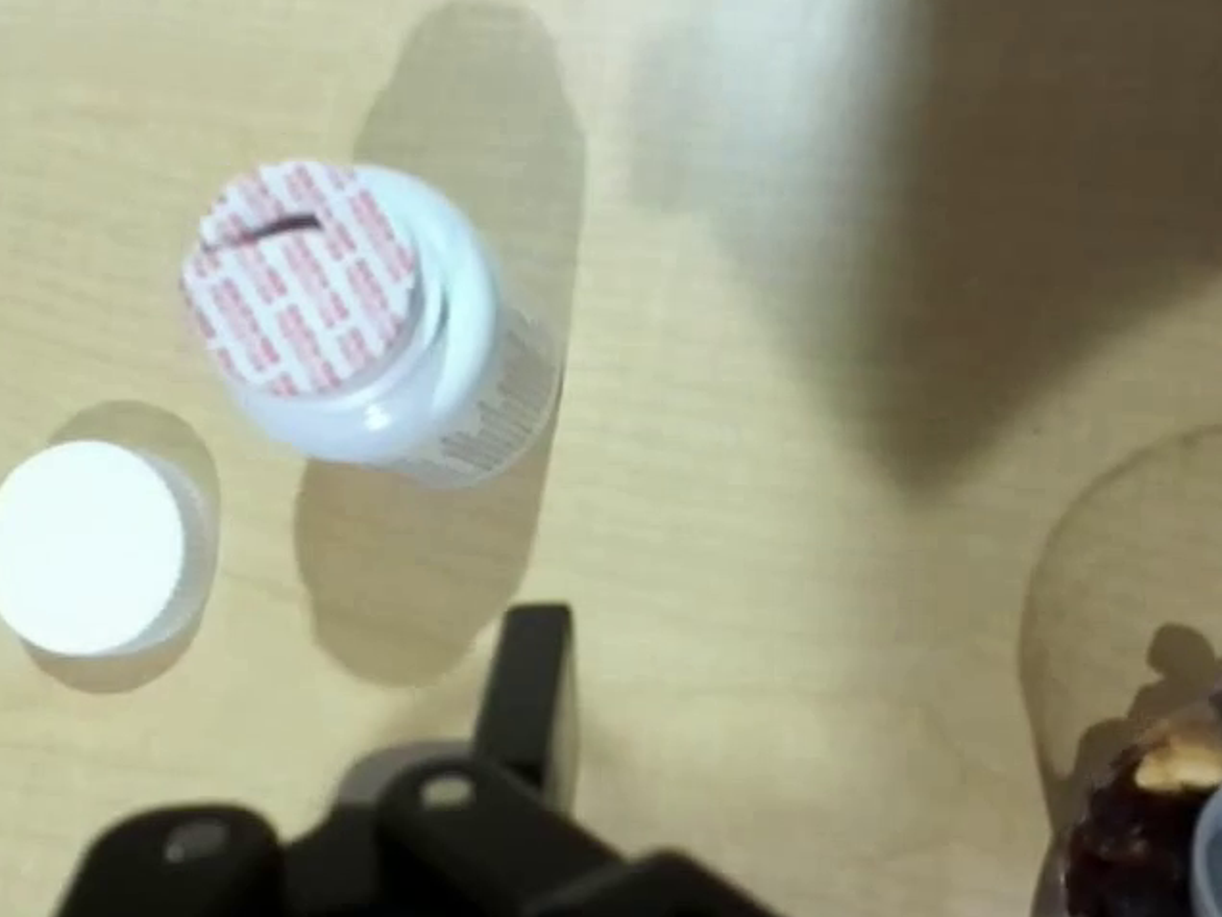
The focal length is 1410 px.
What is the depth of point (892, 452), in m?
0.294
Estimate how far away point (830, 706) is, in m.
0.291
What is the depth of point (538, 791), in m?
0.124
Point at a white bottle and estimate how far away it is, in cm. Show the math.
Position in the image: (389, 368)
Edges: (251, 416), (479, 241)
Size in the image = √((479 − 251)² + (416 − 241)²) = 287 px
Actual size ≈ 4.7 cm
Depth = focal length × actual size / size in the image = 1410 × 4.7 / 287 = 23.1 cm
